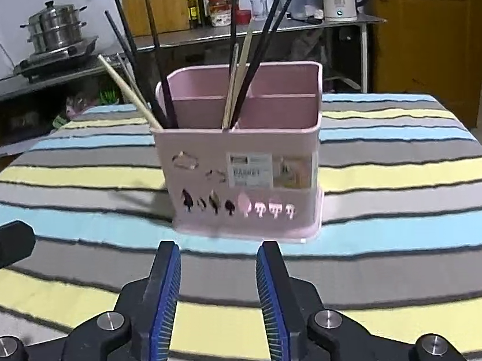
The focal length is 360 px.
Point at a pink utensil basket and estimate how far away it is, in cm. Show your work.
Pixel: (245, 181)
Opposite edges: (157, 152), (318, 151)
Apparent span = √((318 − 157)² + (152 − 151)²) = 161 px
True span ≈ 13.8 cm
Distance = focal length × true span / apparent span = 360 × 13.8 / 161 = 30.9 cm
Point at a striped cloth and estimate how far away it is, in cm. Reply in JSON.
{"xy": [427, 241], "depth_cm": 27.2}
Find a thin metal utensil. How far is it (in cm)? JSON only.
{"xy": [167, 105], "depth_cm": 33.1}
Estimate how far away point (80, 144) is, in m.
0.565
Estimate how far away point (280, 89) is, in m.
0.341
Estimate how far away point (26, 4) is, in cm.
151.9
